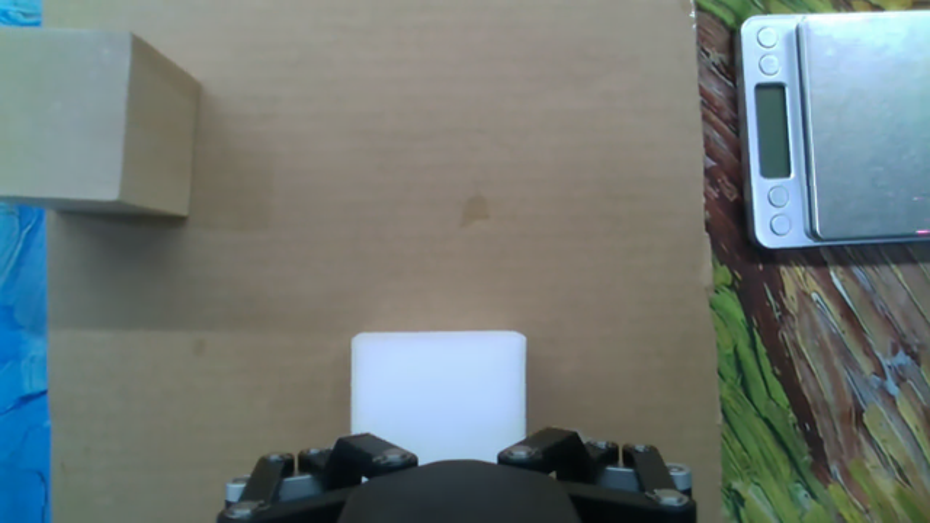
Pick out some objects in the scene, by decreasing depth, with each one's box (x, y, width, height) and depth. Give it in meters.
- silver digital scale: [738, 12, 192, 236], 0.294 m
- beige cardboard box: [44, 0, 677, 523], 0.291 m
- white rectangular block: [352, 331, 174, 132], 0.257 m
- beige cardboard box: [0, 29, 199, 187], 0.222 m

